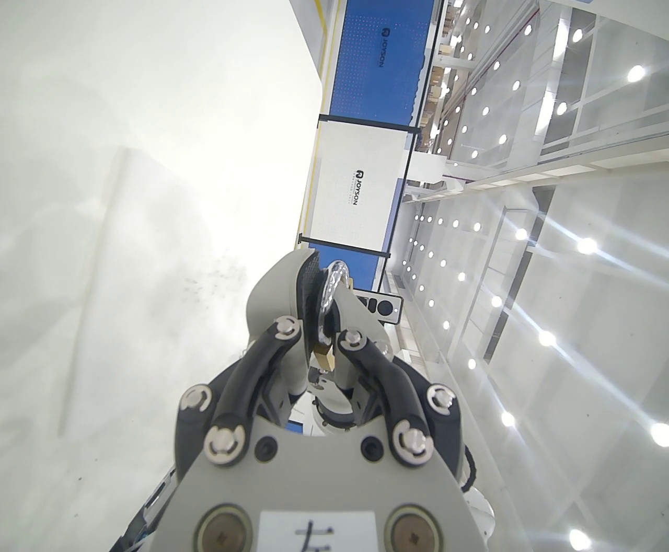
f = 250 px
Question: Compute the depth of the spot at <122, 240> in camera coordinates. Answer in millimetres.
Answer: Estimated at 164mm.

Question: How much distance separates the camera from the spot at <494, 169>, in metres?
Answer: Depth: 4.858m.

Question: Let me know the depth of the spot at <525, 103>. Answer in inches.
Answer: Somewhere near 159.3in.

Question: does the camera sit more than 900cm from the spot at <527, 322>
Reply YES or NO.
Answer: NO

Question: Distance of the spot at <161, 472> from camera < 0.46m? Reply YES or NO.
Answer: YES

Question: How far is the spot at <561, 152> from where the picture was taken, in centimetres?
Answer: 357.3cm, roughly.

